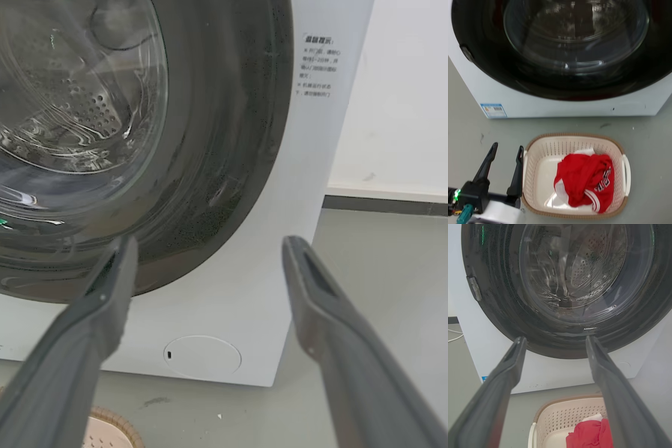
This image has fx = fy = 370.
Is the distance from the camera to the white wall near 438,96 greater than the distance to point 112,53?
Yep
Which one is closer to the lens, point 306,164 or point 154,46, in this image?
point 154,46
the depth at point 411,294 (cm)? Just the number.
80.4
Determine the distance from point 402,133 to the white wall near 438,96. In cm, please. Just the number.
11.1
Between point 348,56 and point 411,294, what's the distance (cm)? Just the number.
64.6
Compare the depth of point 112,218 and point 348,56. Which is farther?
point 112,218
Give me the depth of point 402,133. In cm, please. Just the number.
95.8
Using depth, how far is point 154,46 from point 112,53 (cm)? Just the number.
6.3
